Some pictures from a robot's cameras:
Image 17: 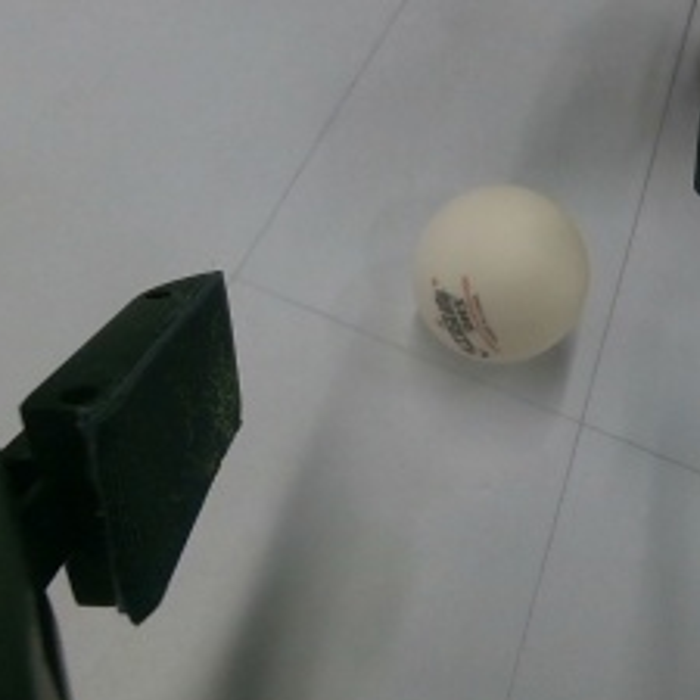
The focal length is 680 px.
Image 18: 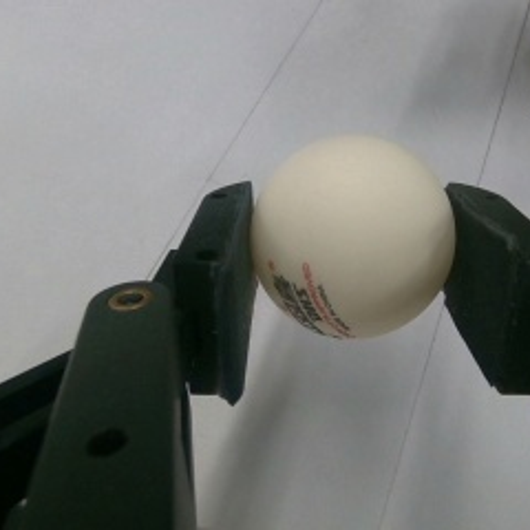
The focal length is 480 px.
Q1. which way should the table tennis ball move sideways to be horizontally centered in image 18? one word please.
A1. left

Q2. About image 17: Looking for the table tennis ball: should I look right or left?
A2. right

